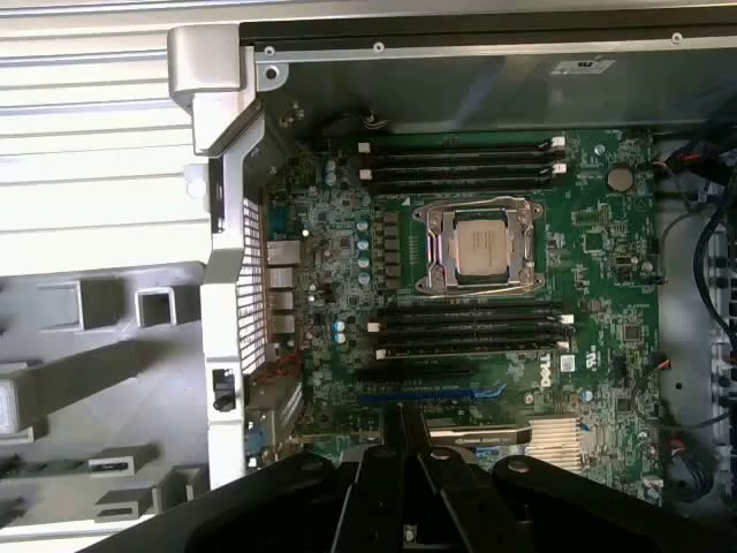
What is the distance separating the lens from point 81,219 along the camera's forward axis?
0.379 meters

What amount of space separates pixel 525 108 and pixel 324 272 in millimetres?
188

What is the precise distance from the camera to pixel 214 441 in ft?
0.683

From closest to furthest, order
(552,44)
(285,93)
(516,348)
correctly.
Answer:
(552,44) < (285,93) < (516,348)

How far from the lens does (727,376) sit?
1.152 feet

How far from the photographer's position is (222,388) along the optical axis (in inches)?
8.23

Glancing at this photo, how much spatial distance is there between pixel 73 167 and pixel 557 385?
439 mm

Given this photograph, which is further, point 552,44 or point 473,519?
point 552,44

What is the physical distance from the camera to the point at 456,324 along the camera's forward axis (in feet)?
1.166

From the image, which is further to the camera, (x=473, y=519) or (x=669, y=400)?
(x=669, y=400)

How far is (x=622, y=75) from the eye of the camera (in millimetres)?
258

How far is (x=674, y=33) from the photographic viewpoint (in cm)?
22.3

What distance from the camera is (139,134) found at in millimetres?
377

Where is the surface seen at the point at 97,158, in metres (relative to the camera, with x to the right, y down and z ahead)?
(-0.228, -0.104, 0.378)

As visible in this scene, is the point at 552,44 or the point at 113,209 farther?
the point at 113,209

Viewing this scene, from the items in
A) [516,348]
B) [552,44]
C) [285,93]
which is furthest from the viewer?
[516,348]

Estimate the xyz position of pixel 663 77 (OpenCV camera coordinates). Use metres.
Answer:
(0.174, -0.120, 0.263)

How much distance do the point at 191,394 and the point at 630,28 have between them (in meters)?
0.385

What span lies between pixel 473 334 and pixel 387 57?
215 mm

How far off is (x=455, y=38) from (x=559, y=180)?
16.9 cm

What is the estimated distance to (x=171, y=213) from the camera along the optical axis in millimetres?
378

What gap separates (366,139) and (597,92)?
0.162m

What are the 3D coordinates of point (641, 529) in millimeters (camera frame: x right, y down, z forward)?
(48, 43, 78)
